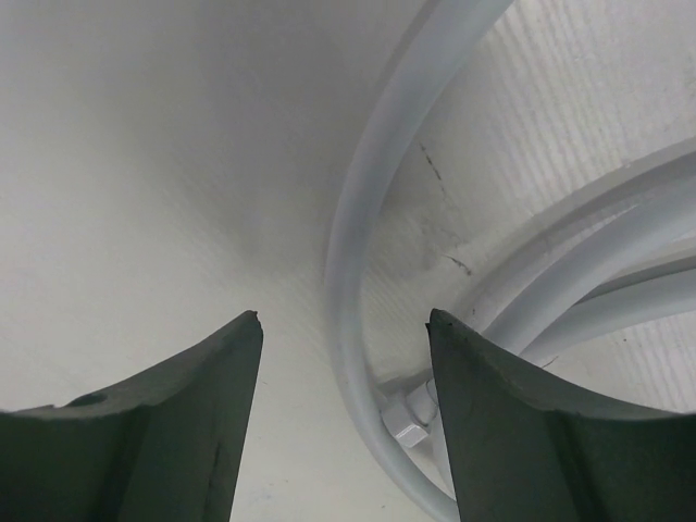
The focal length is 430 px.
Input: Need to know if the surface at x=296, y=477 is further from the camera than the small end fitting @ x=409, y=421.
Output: Yes.
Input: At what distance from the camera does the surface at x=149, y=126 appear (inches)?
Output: 5.6 in.
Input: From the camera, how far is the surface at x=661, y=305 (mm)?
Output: 147 mm.
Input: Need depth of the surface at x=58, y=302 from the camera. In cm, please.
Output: 19.4 cm.
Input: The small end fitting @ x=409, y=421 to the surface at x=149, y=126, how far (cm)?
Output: 16.2 cm.
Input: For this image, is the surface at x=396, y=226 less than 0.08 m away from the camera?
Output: No.
